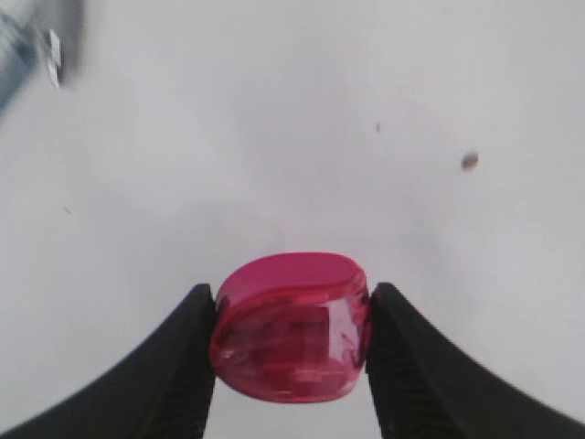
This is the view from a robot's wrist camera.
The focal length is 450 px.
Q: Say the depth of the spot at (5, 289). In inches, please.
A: ~7.2 inches
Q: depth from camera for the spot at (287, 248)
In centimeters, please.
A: ~18.0 centimeters
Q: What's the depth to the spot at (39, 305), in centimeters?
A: ~18.4 centimeters
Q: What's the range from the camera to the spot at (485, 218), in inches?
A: ~7.0 inches
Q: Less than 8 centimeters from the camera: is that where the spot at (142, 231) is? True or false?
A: false
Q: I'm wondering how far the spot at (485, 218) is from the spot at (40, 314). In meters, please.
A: ~0.184 meters
